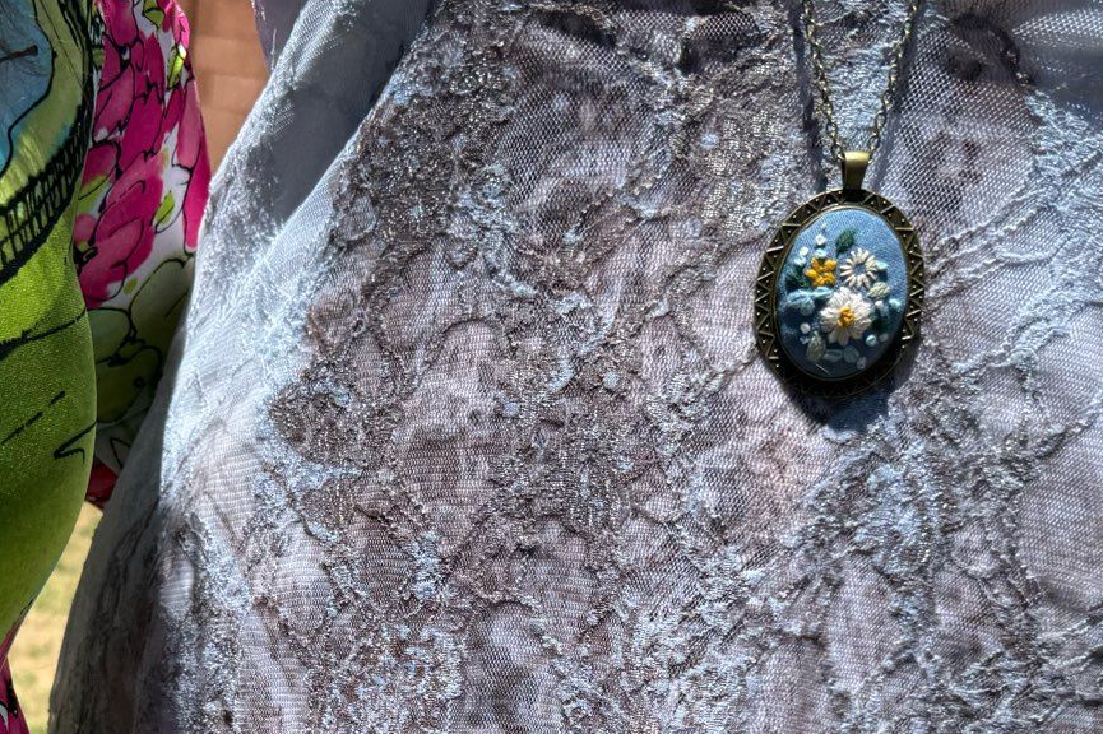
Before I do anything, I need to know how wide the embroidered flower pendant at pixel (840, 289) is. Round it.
0.05 metres
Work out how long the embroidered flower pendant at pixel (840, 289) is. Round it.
0.07 metres
